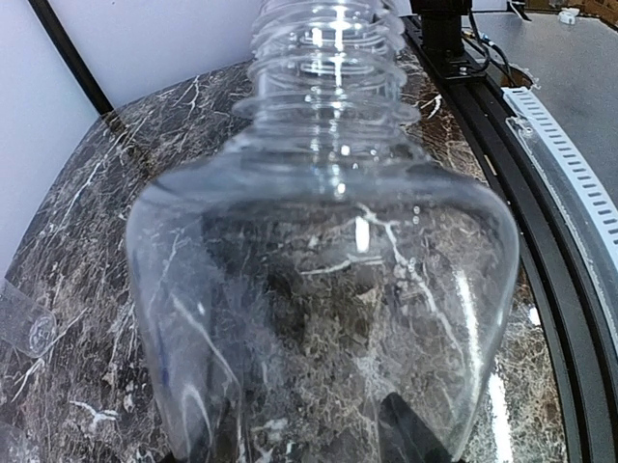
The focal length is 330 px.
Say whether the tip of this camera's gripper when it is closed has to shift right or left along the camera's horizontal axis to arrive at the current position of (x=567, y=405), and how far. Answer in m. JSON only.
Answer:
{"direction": "right", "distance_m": 0.174}

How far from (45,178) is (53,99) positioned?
7.58 inches

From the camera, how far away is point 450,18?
1.193 ft

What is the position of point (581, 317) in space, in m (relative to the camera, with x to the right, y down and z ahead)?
(0.207, 0.063, 0.177)

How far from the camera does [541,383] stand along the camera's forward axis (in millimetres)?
164

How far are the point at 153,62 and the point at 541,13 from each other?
90.2 centimetres

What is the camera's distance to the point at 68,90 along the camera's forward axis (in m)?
0.612

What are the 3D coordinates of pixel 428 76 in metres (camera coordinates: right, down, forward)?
(0.176, -0.215, 0.401)

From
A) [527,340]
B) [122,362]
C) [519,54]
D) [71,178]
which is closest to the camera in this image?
[527,340]

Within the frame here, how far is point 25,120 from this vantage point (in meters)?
0.494

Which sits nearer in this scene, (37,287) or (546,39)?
(37,287)

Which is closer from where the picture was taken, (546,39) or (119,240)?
(119,240)

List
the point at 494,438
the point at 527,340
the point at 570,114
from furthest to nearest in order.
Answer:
the point at 570,114 > the point at 527,340 > the point at 494,438

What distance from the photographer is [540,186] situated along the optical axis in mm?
251

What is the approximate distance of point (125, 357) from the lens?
0.854ft

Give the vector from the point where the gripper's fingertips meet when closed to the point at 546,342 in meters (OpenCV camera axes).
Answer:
(0.169, 0.024, 0.087)

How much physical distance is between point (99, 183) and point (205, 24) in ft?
1.331

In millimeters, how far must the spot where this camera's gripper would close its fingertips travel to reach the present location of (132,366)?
231

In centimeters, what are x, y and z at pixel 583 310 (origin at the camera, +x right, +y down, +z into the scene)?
(21.1, 5.8, 18.0)

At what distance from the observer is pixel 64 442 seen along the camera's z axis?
21.5cm

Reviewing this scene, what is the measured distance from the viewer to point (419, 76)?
40.5 centimetres

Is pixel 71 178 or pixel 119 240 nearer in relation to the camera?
pixel 119 240

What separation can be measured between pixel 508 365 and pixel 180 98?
0.630m

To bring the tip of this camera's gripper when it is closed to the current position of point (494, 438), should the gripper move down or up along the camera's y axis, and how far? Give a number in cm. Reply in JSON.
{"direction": "down", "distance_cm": 7.5}

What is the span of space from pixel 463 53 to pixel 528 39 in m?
0.177

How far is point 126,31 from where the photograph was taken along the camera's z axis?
584 millimetres

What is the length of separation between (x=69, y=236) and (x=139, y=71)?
0.480 metres
